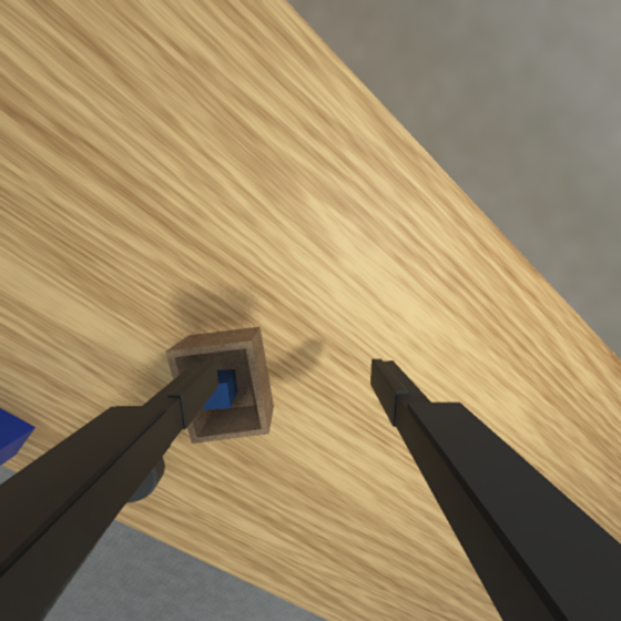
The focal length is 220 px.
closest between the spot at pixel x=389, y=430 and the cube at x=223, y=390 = The cube at x=223, y=390
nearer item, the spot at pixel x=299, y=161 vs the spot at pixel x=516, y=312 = The spot at pixel x=299, y=161
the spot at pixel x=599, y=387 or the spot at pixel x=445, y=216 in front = The spot at pixel x=445, y=216
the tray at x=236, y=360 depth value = 27.5 centimeters
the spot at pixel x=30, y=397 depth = 27.8 centimeters
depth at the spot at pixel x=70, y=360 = 26.9 centimeters
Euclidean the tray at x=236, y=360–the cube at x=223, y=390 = 3.9 centimeters
